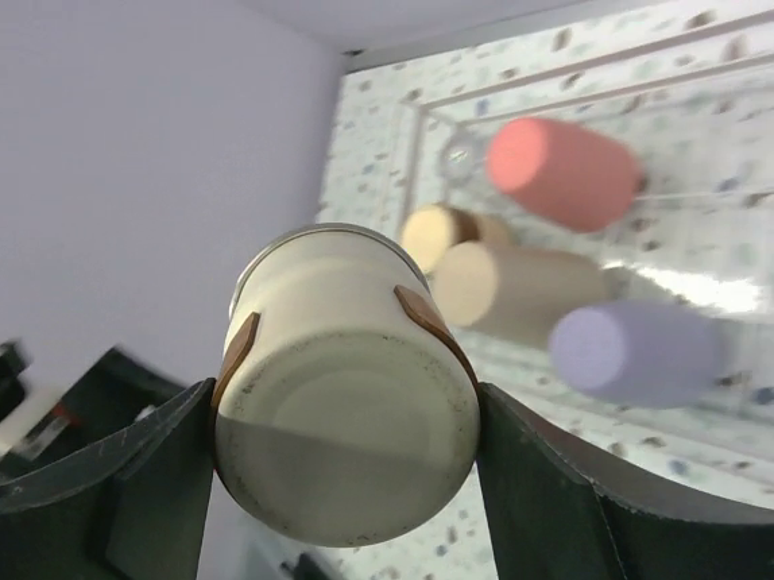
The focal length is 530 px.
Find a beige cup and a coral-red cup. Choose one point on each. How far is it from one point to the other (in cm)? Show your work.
Beige cup: pixel (509, 293), depth ≈ 35.6 cm
Coral-red cup: pixel (568, 174), depth ≈ 36.5 cm
Gap across the image ≈ 9.4 cm
Depth gap = 36.5 − 35.6 = 0.9 cm
Straight-line distance = √(gap across the image² + depth gap²) = √(9.4² + 0.9²) = 9.4 cm
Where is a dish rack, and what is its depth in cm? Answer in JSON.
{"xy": [691, 246], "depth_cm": 41.6}
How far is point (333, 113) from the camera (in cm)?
84.6
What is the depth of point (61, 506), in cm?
6.7
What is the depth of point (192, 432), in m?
0.119
